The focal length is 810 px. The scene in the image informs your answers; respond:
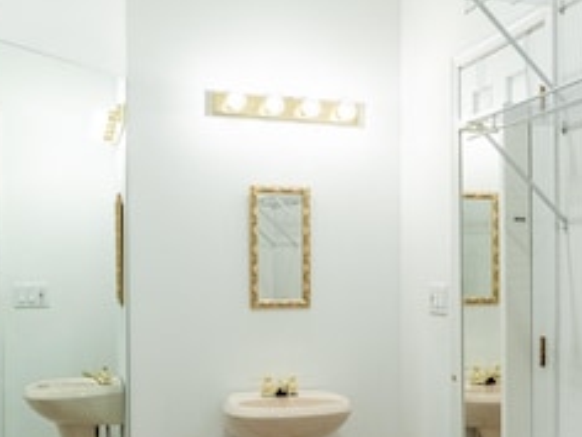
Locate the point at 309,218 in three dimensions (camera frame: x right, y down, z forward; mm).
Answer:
(96, 6, 3733)

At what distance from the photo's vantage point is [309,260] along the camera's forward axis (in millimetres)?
3716

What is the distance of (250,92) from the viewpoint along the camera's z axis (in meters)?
3.70

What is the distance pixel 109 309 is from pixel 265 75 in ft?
4.06

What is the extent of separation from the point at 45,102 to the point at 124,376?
1.15 metres

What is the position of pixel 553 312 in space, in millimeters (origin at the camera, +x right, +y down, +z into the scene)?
(837, 297, 2479)

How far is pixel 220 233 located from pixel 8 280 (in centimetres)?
90

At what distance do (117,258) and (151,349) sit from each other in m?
0.41

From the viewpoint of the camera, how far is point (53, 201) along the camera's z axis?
3290 mm

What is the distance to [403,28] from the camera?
3832 mm

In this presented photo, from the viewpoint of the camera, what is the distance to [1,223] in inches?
123

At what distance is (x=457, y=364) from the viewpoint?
3143 mm

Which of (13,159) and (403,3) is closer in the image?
(13,159)

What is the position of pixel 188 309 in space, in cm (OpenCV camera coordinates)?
(-43, 40, 359)

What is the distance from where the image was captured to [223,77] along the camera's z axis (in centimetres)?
371

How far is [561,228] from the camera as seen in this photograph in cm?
246

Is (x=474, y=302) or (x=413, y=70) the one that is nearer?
(x=474, y=302)

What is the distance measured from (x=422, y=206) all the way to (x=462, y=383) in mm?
849

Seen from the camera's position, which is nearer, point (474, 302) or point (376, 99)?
point (474, 302)

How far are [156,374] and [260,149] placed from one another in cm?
108

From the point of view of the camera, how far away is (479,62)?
3073 millimetres

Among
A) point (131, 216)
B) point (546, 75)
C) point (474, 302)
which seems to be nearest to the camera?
point (546, 75)

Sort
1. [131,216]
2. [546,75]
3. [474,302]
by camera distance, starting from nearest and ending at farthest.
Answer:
[546,75] → [474,302] → [131,216]
